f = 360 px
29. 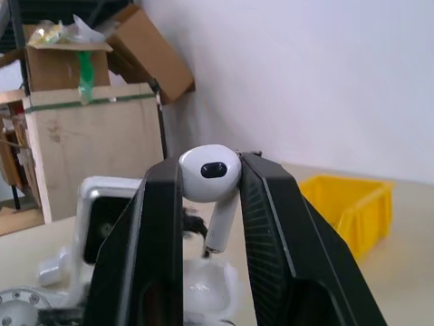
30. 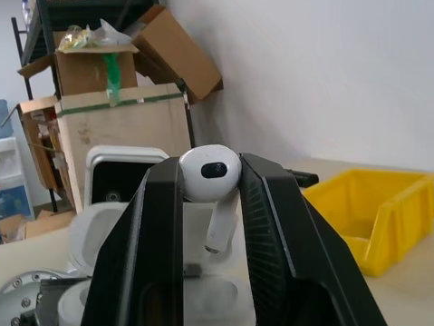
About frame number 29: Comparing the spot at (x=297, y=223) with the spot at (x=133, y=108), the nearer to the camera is the spot at (x=297, y=223).
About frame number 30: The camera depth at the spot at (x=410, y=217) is 18.2 inches.
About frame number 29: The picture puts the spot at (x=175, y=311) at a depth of 2.4 inches.
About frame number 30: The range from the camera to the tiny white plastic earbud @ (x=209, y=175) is 3.8 inches.
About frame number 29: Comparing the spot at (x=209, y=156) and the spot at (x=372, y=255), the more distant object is the spot at (x=372, y=255).
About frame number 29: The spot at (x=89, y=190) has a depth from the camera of 8.2 inches.
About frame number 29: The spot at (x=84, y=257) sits 8.3 inches from the camera.
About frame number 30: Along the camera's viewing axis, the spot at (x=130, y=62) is 44.5 inches out.
